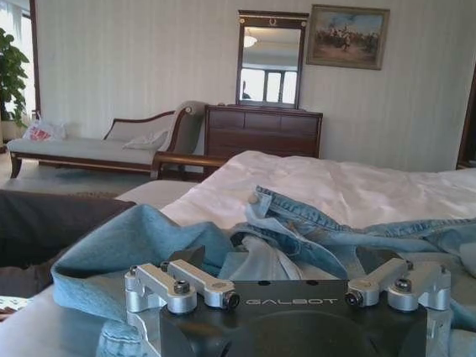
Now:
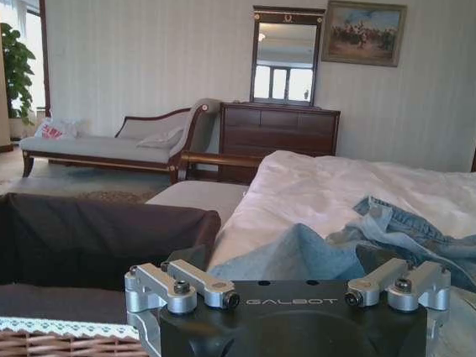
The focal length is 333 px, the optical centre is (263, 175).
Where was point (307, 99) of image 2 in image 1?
[292, 101]
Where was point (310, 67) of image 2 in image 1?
[296, 70]
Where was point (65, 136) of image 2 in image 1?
[53, 138]
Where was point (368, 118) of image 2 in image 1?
[353, 121]
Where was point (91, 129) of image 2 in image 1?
[80, 132]
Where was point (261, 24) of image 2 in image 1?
[246, 28]
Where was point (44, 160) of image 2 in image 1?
[32, 162]
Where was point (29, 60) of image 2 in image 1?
[23, 64]
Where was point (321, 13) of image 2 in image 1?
[305, 17]
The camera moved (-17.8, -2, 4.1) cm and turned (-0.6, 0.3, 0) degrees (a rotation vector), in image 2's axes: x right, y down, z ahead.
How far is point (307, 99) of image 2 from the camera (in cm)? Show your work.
Same point in image 1: (292, 101)
Lens distortion: small
Without the rotation = (292, 101) rotated by (0.6, -0.3, 0) degrees = (290, 97)
Parallax in x = 290 - 307 = -17 px
Pixels from centre = 290 - 263 = 27 px
Depth = (focal length × move right - pixels from centre × move ahead) / parallax = (333 × (-17.8) - 27 × 4.1) / (-17) = (-5927.4 - 110.7) / (-17) = -6038.1 / (-17) = 355.2 cm
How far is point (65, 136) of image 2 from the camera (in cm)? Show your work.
Same point in image 1: (53, 138)
Lens distortion: small
Without the rotation = (53, 138) rotated by (0.6, -0.3, 0) degrees = (50, 134)
Parallax in x = 50 - 65 = -15 px
Pixels from centre = 50 - 263 = -213 px
Depth = (focal length × move right - pixels from centre × move ahead) / parallax = (333 × (-17.8) - (-213) × 4.1) / (-15) = (-5927.4 - (-873.3)) / (-15) = -5054.1 / (-15) = 336.9 cm
